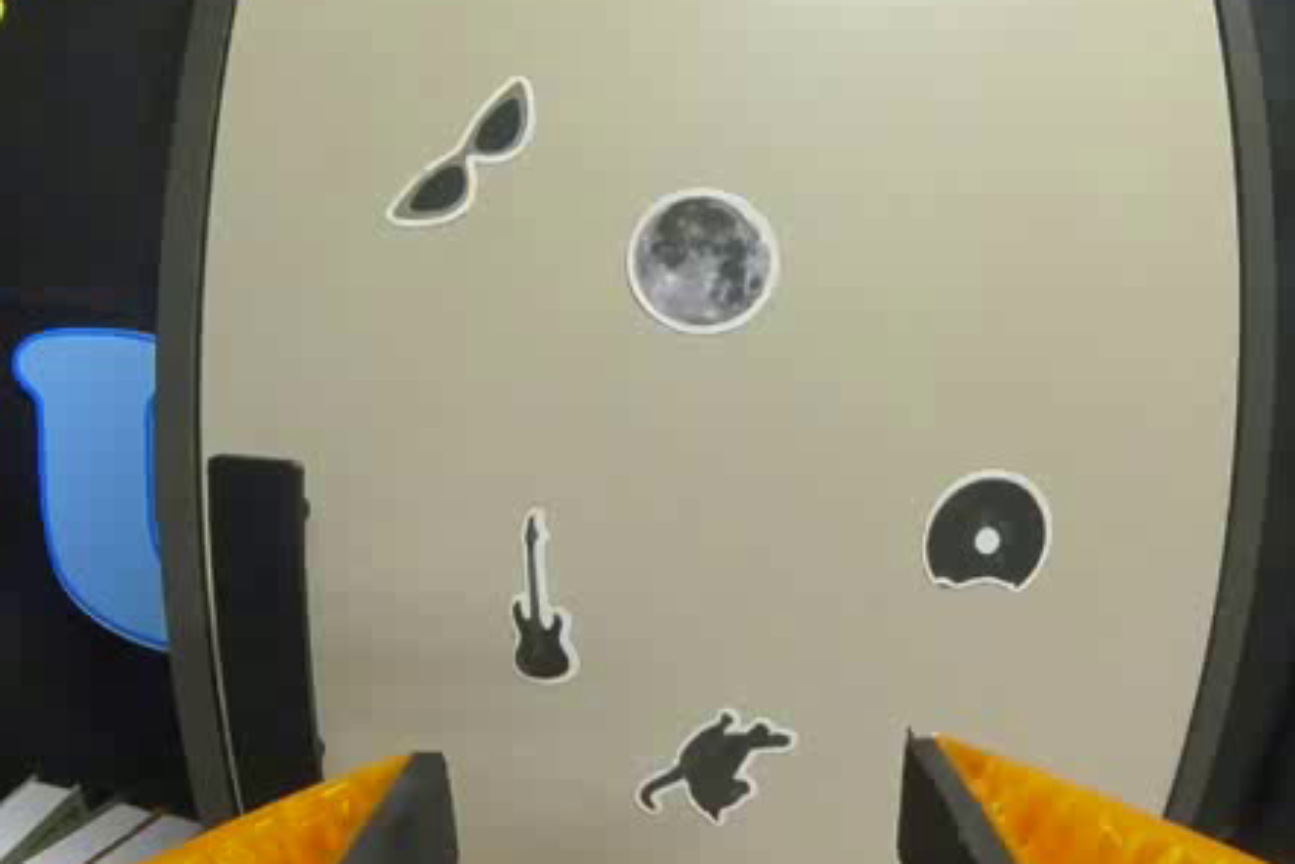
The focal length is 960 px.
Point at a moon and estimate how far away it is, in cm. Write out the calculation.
Pixel: (704, 265)
Edges: (628, 262), (777, 262)
Apparent size = 777 − 628 = 149 px
Physical size ≈ 4.6 cm
Depth = focal length × physical size / apparent size = 960 × 4.6 / 149 = 29.6 cm
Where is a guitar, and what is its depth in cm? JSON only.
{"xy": [531, 616], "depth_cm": 29.1}
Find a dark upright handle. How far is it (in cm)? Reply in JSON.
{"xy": [265, 628], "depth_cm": 27.1}
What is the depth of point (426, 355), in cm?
29.0
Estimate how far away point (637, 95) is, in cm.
29.5
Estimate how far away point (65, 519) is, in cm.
55.5
